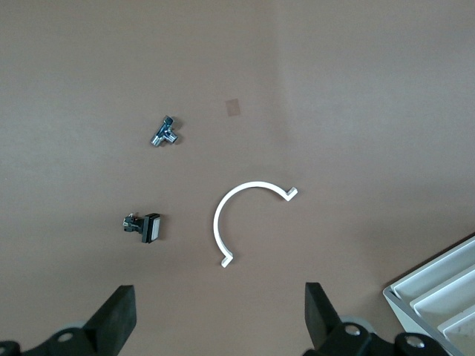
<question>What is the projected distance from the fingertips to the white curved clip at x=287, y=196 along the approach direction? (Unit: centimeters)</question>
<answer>36.3</answer>
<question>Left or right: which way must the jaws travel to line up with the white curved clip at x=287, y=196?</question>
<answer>right</answer>
